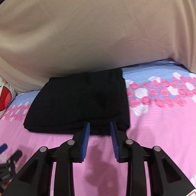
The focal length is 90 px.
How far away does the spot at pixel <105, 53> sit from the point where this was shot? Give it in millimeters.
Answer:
242 mm
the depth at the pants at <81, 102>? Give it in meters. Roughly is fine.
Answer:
0.19 m
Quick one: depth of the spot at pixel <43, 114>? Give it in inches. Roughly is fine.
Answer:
8 in
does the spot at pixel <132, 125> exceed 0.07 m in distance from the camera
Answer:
yes
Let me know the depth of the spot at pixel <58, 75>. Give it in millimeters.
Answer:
327 mm
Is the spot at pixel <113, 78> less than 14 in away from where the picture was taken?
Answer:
yes
